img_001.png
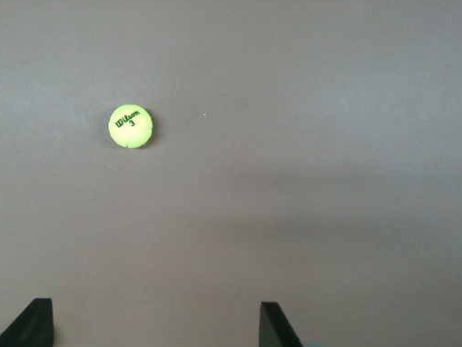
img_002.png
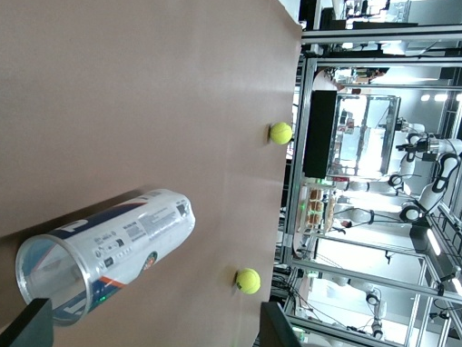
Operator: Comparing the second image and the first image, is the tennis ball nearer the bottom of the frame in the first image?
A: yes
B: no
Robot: B: no
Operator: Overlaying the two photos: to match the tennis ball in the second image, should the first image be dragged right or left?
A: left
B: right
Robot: B: right
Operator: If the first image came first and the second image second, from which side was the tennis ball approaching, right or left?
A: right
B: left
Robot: B: left
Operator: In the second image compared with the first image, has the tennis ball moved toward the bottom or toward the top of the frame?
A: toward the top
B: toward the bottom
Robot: B: toward the bottom
